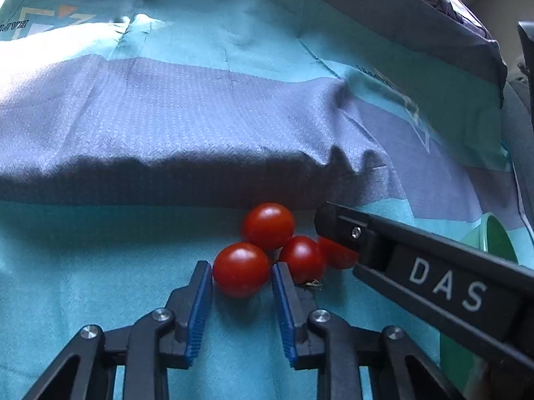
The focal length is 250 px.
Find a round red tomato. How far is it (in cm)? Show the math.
Pixel: (268, 225)
Endpoints: (247, 214), (291, 237)
Size in pixels = sqrt((291 - 247)^2 + (237 - 214)^2) = 50 px
Actual size ≈ 2.6 cm
Distance = focal length * actual size / size in pixels = 250 * 2.6 / 50 = 13.0 cm
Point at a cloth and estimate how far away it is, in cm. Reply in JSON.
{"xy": [115, 102], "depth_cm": 13.6}
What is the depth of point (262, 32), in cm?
25.8
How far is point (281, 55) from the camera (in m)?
0.252
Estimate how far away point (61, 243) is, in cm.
9.9
